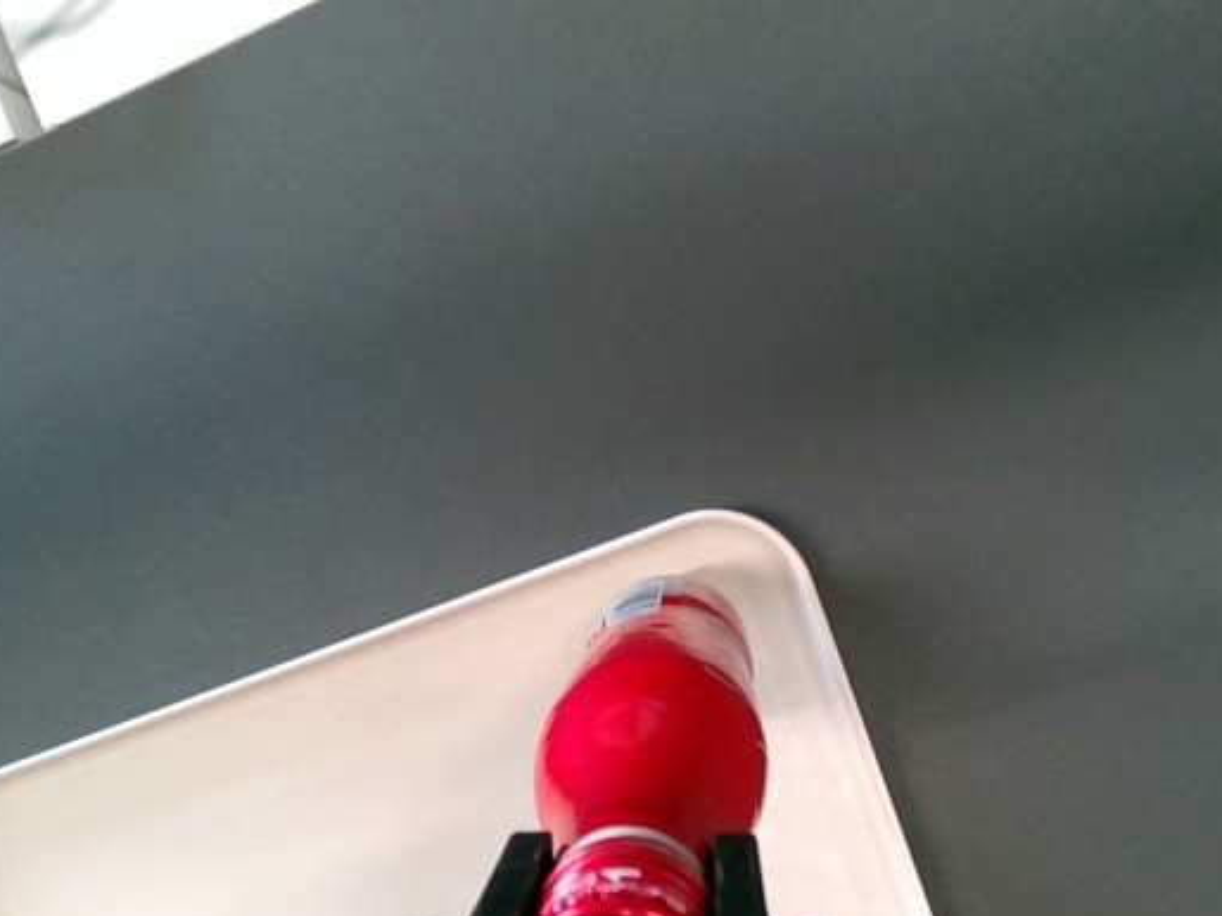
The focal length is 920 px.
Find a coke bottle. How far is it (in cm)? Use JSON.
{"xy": [653, 753], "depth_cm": 16.3}
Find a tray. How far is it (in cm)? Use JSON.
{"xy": [321, 805], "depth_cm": 33.8}
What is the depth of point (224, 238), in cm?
32.5
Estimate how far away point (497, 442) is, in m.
0.322
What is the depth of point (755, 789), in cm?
17.8
